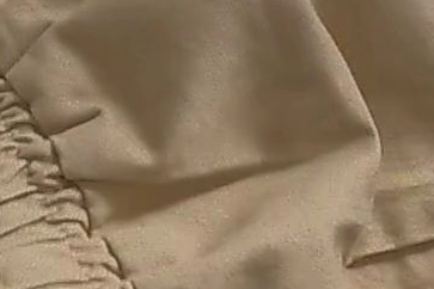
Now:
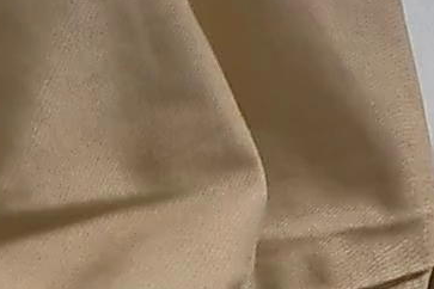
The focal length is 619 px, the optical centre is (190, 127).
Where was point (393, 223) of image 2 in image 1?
out of view
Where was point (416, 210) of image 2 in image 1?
out of view
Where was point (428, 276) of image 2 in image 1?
out of view
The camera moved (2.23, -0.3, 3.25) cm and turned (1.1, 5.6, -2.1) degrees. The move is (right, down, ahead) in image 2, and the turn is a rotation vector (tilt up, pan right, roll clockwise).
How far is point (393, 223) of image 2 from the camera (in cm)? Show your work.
Same point in image 1: out of view, so can't triangulate
Estimated depth ≈ 14.7 cm
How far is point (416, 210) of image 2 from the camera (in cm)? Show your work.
Same point in image 1: out of view, so can't triangulate
Estimated depth ≈ 15.1 cm
